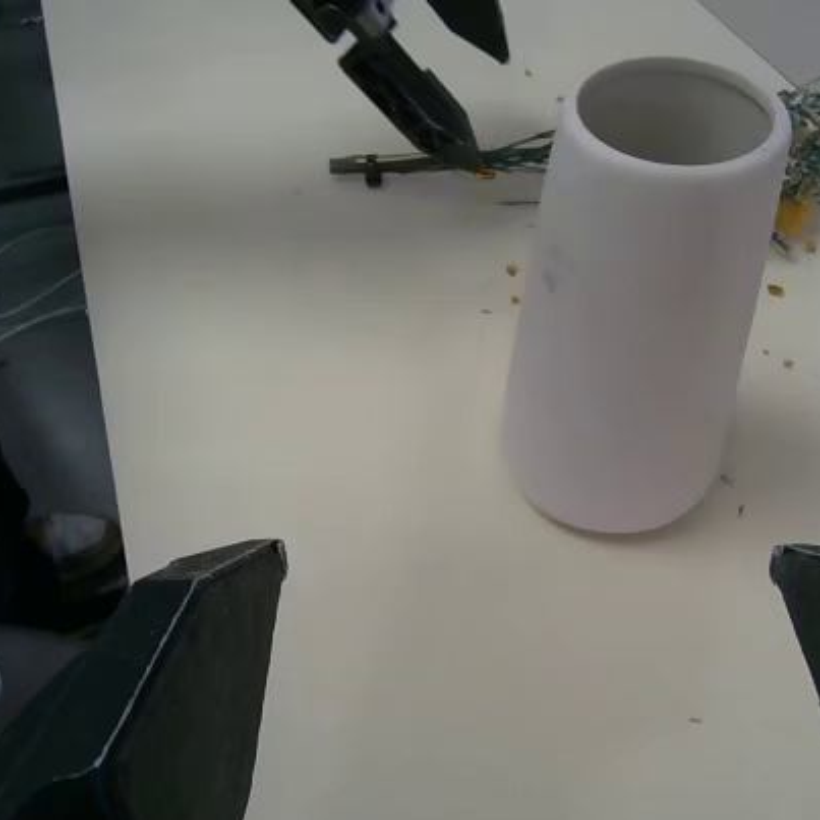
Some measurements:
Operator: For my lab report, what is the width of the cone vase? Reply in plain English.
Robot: 6.7 cm
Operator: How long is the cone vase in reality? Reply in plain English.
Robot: About 15.1 cm.
